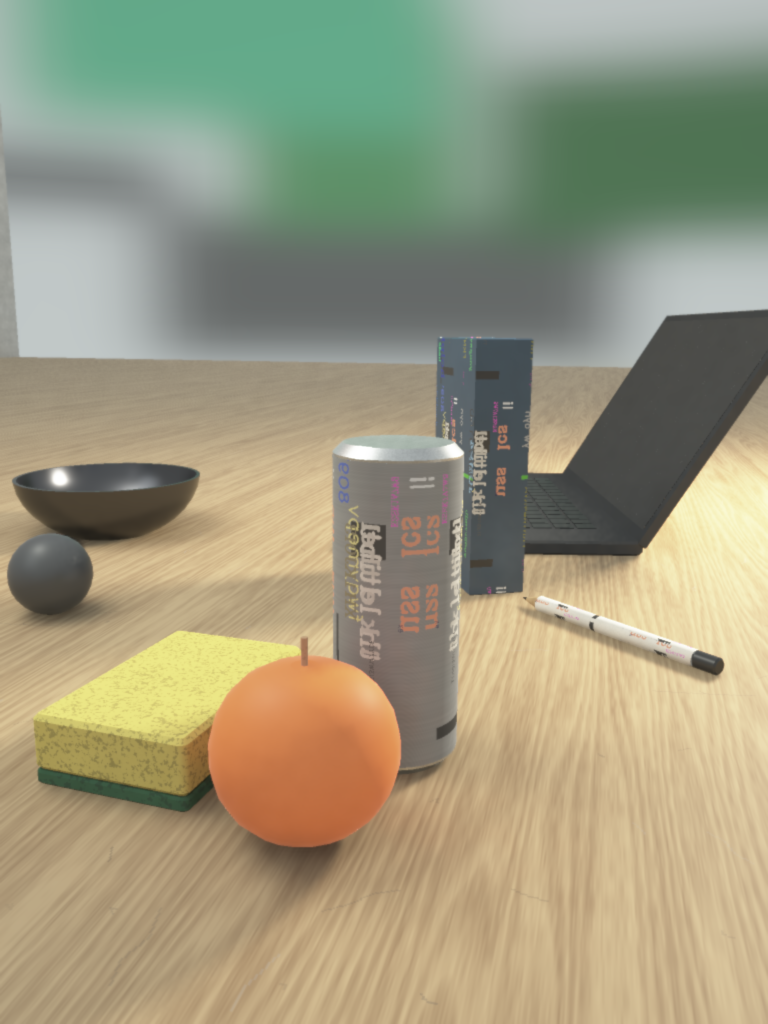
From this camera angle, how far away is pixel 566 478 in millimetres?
1012

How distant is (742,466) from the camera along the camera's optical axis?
1197 millimetres

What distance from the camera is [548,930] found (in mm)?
264

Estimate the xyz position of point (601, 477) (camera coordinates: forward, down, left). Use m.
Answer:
(0.894, -0.035, -0.224)

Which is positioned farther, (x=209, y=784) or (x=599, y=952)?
(x=209, y=784)

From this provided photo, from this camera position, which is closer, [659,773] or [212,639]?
[659,773]

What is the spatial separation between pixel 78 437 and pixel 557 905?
1.334 meters

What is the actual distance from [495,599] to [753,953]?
34.5 cm

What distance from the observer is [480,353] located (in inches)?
22.25

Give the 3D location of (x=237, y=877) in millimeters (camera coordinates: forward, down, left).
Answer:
(288, 121, 49)

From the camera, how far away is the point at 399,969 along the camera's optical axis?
247mm

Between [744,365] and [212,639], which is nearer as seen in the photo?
[212,639]

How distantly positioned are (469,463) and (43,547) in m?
0.277

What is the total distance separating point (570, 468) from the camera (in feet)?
3.369

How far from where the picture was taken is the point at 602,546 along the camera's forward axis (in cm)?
70.6

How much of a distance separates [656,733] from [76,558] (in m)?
0.353

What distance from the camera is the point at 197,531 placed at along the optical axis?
2.568 ft
